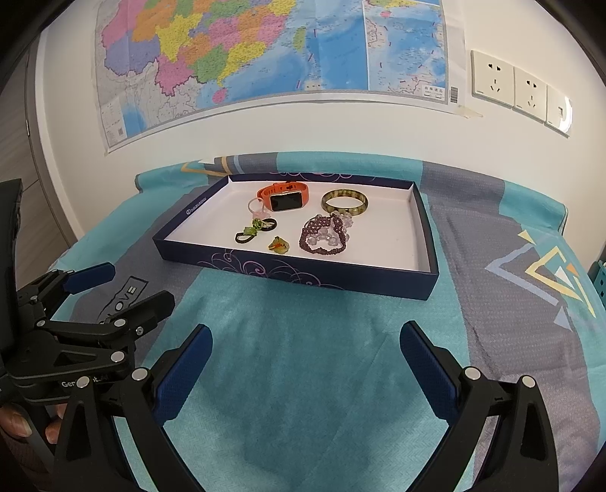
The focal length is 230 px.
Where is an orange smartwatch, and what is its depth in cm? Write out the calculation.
Position in the image: (289, 195)
Edges: (261, 199), (308, 193)
Size in pixels = √((308 − 261)² + (199 − 193)²) = 47 px
Physical size ≈ 6.4 cm
Depth = focal length × physical size ÷ size in pixels = 230 × 6.4 ÷ 47 = 31.3 cm
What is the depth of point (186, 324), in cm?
17.8
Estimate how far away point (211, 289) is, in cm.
20.8
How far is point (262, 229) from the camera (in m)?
0.268
